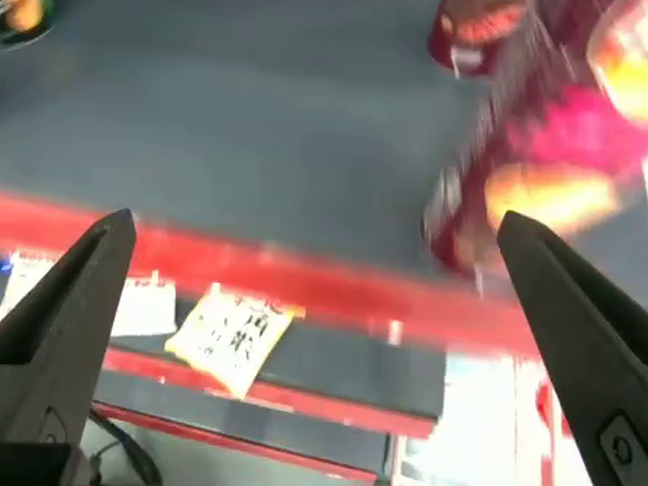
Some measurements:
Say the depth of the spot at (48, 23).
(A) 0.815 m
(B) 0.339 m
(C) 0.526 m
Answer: (B) 0.339 m
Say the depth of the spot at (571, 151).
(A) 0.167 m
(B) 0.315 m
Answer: (A) 0.167 m
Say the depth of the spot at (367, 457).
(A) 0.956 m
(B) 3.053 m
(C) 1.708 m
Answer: (A) 0.956 m
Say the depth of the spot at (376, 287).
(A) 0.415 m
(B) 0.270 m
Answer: (B) 0.270 m
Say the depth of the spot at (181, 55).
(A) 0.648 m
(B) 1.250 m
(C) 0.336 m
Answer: (C) 0.336 m
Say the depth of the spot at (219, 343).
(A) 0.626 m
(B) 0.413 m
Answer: (A) 0.626 m
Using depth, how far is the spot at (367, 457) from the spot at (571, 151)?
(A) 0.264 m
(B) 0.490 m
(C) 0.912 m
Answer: (C) 0.912 m
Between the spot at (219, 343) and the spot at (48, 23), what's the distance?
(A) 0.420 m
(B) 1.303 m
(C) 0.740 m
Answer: (A) 0.420 m
